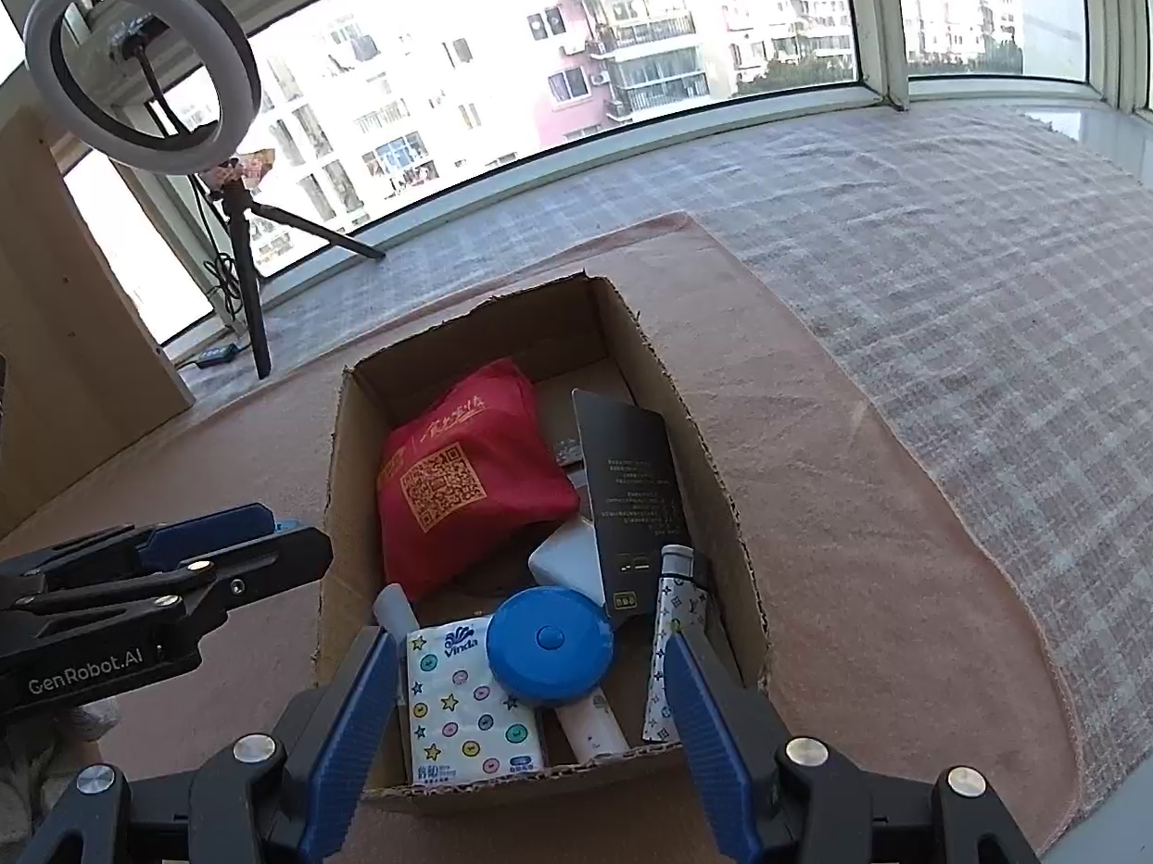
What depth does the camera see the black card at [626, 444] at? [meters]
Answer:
0.252
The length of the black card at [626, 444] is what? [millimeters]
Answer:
95
